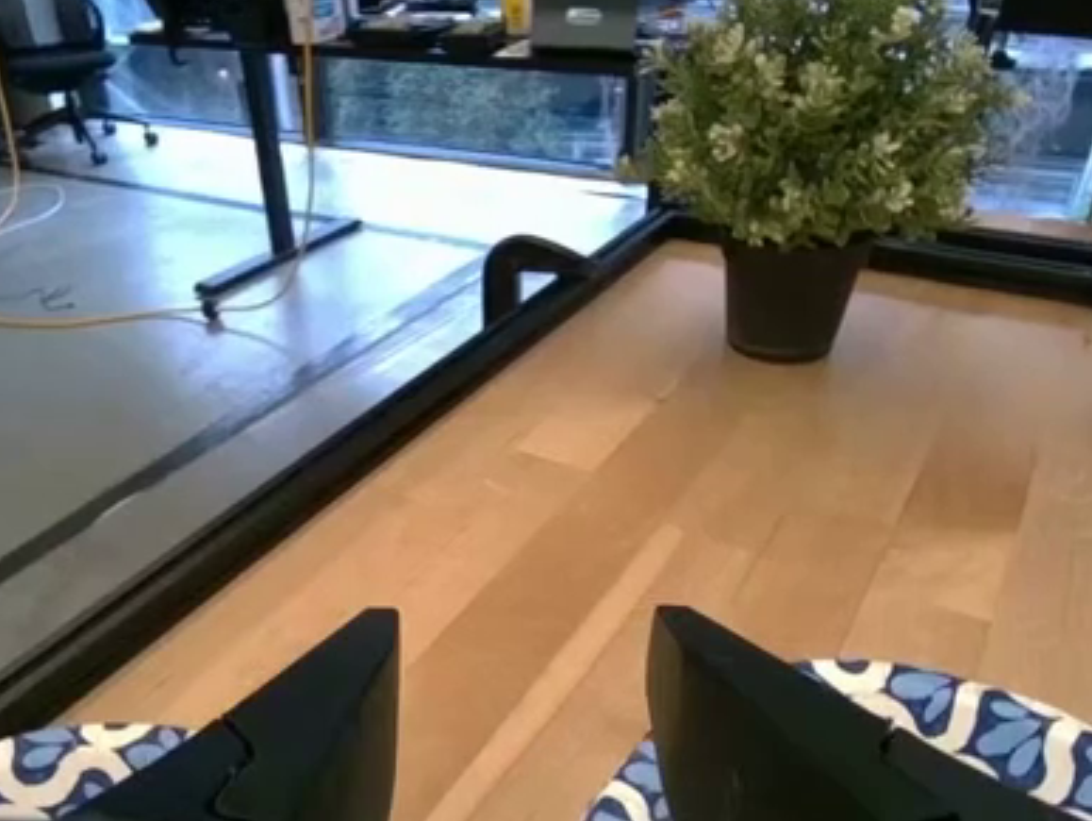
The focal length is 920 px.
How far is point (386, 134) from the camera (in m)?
3.76
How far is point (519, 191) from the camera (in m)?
3.60
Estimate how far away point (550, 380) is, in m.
0.56
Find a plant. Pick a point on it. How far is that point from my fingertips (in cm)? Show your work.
Where the fingertips would meet: at (531, 650), depth ≈ 11.0 cm
Plant: at (838, 97), depth ≈ 44.9 cm
Forward = object depth − fingertip depth = 44.9 − 11.0 = 33.9 cm
Right of the fingertips ≈ 18.4 cm
Down from the fingertips ≈ -21.3 cm
Total distance = √(forward² + right² + down²) = √(33.9² + 18.4² + (-21.3)²) = 44.1 cm
